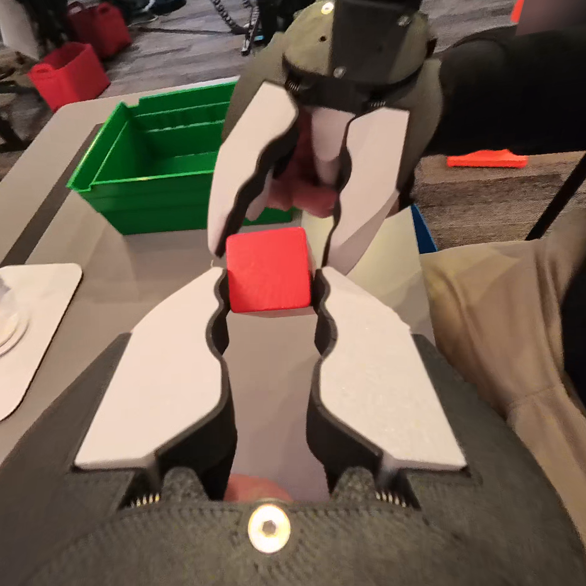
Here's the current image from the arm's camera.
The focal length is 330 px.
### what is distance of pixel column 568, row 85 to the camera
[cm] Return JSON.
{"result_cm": 28}

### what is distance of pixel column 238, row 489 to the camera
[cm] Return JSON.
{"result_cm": 28}

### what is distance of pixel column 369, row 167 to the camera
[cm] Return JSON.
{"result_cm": 16}

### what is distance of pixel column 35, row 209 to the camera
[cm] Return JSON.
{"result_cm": 57}

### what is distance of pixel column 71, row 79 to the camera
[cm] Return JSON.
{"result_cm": 220}

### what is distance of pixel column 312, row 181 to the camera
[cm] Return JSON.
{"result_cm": 22}

